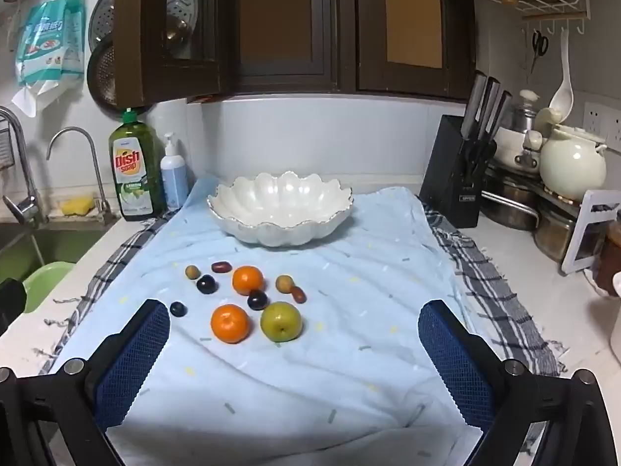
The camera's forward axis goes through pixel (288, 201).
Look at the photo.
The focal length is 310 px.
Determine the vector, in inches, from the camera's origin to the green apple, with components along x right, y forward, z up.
(-0.6, 12.7, -4.9)

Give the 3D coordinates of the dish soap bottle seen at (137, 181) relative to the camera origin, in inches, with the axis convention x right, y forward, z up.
(-13.7, 24.0, 2.5)

